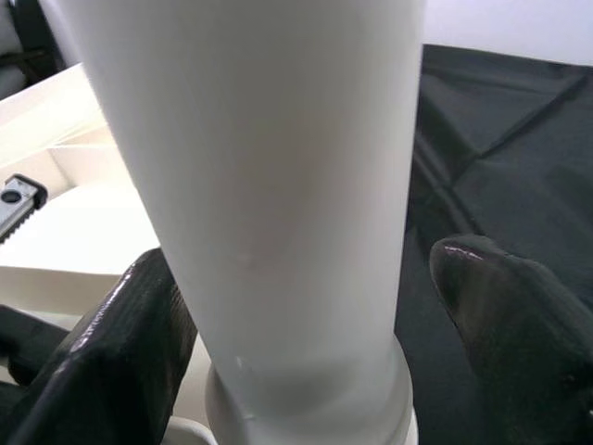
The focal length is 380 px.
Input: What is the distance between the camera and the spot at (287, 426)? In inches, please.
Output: 3 in
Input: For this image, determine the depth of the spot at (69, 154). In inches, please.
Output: 14 in
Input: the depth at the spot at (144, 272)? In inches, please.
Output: 3 in
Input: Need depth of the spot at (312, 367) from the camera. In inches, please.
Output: 2 in
